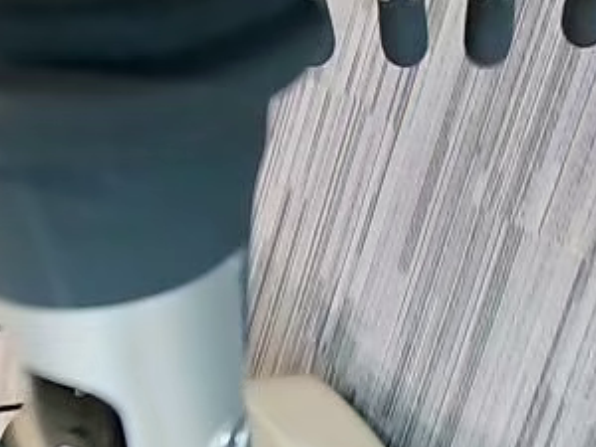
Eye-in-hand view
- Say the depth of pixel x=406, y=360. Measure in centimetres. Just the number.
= 94.0
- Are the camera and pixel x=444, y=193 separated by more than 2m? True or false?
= false
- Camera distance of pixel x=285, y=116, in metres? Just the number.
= 1.246
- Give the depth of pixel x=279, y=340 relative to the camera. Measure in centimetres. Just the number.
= 121.5
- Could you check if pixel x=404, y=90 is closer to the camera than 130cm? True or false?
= true
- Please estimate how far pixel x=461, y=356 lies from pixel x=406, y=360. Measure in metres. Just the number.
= 0.108
